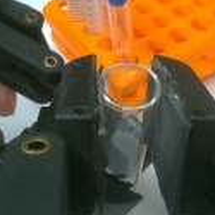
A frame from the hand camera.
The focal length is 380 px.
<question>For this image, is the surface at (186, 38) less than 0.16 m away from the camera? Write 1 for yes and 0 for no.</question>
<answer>0</answer>
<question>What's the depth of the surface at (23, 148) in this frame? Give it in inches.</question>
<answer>roughly 2.7 in</answer>
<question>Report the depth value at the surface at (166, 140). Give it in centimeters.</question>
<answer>roughly 8.6 cm</answer>
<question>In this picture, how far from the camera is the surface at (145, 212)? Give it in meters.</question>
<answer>roughly 0.234 m</answer>
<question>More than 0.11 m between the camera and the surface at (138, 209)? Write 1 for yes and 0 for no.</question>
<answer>1</answer>
